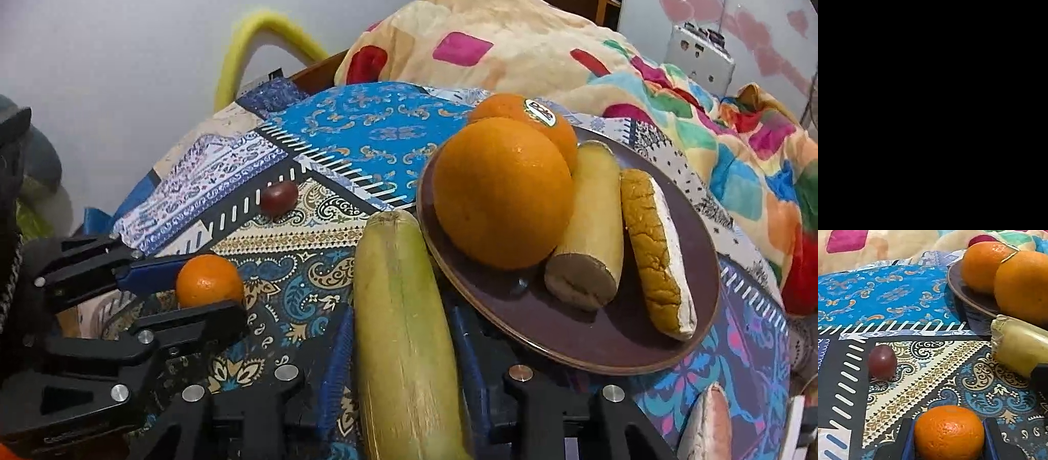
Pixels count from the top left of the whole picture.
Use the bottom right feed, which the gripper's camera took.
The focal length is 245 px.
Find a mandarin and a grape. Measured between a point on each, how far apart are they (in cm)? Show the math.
Mandarin: pixel (948, 438), depth ≈ 9.9 cm
Grape: pixel (882, 362), depth ≈ 15.4 cm
Difference across the image ≈ 5.4 cm
Depth difference = 15.4 - 9.9 = 5.5 cm
Distance = sqrt(difference across the image^2 + depth difference^2) = sqrt(5.4^2 + 5.5^2) = 7.7 cm
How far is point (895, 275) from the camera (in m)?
0.266
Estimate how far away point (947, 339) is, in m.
0.196
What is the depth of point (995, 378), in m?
0.169
